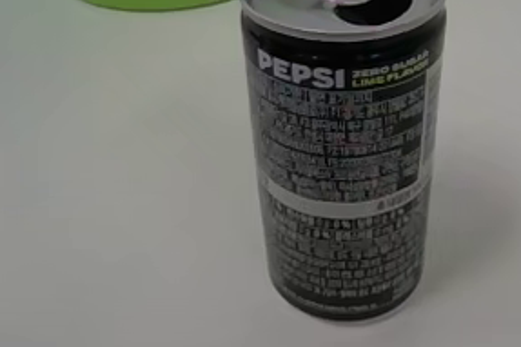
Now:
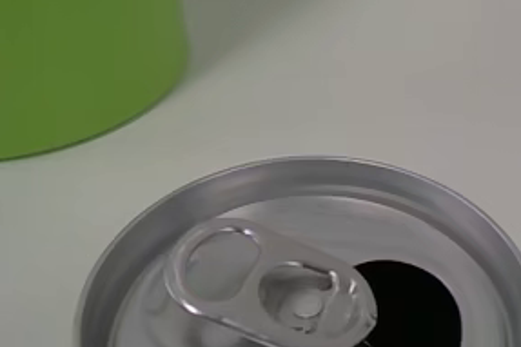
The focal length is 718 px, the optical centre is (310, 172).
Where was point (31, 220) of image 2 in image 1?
[172, 47]
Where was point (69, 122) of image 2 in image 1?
out of view
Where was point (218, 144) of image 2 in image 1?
hidden
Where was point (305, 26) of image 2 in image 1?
out of view
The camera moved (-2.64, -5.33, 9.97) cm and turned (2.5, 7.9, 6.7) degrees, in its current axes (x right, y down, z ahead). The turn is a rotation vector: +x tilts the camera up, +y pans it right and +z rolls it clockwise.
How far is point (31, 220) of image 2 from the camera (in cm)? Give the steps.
In image 1: (172, 47)
Lens distortion: small
Without the rotation = (172, 47) rotated by (-2.5, -7.9, -6.7) degrees = (55, 98)
Shift in y = 98 - 220 = -122 px
Pixels from centre = 98 - 172 = -74 px
Depth = (focal length * move down - pixels from centre * move ahead) / shift = (718 * (-5.33) - (-74) * 9.97) / (-122) = (-3826.94 - (-737.78)) / (-122) = -3089.16 / (-122) = 25.3 cm
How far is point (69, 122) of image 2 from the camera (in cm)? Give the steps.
In image 1: out of view, so can't triangulate
Depth by eye ~ 28.1 cm
